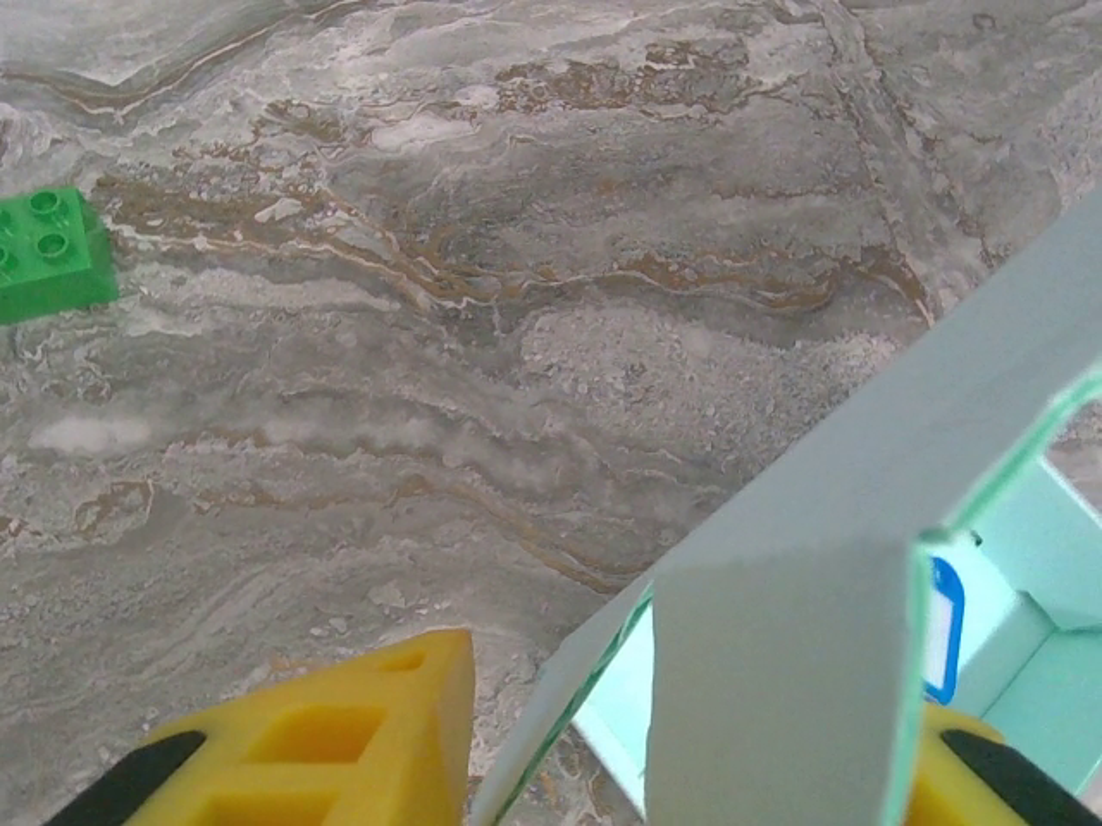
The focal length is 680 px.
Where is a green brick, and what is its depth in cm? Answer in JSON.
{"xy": [52, 253], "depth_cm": 20.0}
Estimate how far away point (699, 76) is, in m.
0.30
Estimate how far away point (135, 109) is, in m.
0.25
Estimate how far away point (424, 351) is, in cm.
23.1
